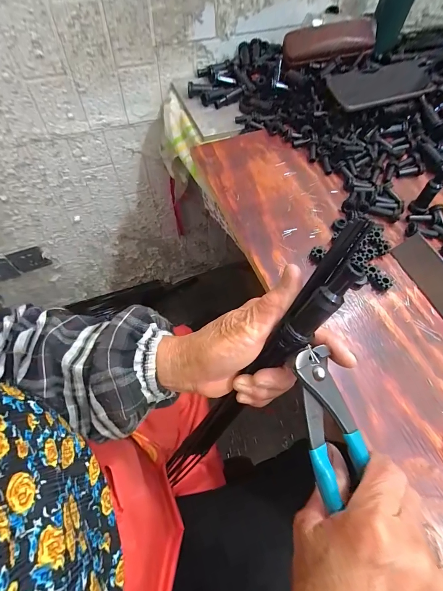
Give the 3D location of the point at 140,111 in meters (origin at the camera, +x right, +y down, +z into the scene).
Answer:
(-0.176, -0.397, 0.633)

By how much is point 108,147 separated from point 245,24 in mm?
373

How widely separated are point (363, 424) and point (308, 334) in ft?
0.477

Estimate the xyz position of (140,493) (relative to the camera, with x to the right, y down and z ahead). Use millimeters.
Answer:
(-89, 219, 323)

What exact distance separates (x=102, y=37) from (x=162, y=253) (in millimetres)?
635

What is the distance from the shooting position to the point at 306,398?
0.655ft

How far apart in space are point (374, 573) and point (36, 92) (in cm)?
76.0

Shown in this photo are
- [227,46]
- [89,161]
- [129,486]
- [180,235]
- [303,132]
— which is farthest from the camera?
[180,235]

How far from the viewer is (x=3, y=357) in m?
0.240

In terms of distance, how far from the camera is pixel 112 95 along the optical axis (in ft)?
1.928

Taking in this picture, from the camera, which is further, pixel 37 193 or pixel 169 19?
pixel 37 193

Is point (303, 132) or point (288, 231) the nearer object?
point (288, 231)

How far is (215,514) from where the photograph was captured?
390 millimetres

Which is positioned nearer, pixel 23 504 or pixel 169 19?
pixel 23 504

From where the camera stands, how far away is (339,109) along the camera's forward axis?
462 millimetres

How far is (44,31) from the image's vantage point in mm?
479

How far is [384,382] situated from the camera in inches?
11.87

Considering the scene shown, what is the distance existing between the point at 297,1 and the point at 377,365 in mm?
672

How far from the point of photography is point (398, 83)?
1.715 ft

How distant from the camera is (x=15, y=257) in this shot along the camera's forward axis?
83.0 centimetres

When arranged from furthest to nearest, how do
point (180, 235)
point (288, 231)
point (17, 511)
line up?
point (180, 235)
point (288, 231)
point (17, 511)

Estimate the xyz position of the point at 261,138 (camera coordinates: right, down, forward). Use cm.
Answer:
(6.7, -26.4, 49.4)

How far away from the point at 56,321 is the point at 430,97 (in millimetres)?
629
